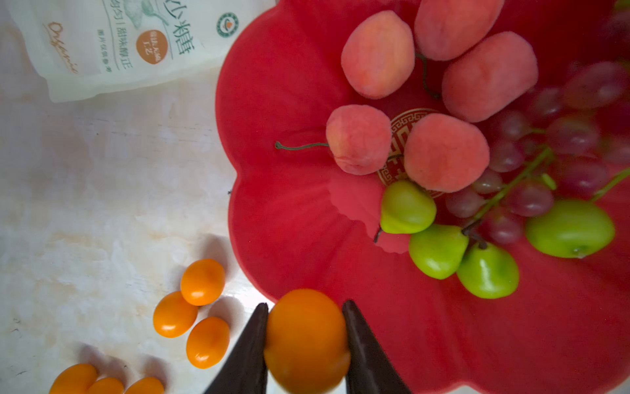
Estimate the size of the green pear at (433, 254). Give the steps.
Real span ≈ 3.0 cm
Edges: (426, 274), (445, 225)
Apparent span = √((445 − 426)² + (274 − 225)²) = 53 px
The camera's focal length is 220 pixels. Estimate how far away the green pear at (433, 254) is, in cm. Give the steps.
Depth = focal length × real span / apparent span = 220 × 3.0 / 53 = 12.5 cm
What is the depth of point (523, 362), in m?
0.117
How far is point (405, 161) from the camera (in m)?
0.135
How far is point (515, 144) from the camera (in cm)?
12.1
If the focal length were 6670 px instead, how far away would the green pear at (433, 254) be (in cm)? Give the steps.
Depth = focal length × real span / apparent span = 6670 × 3.0 / 53 = 377.5 cm
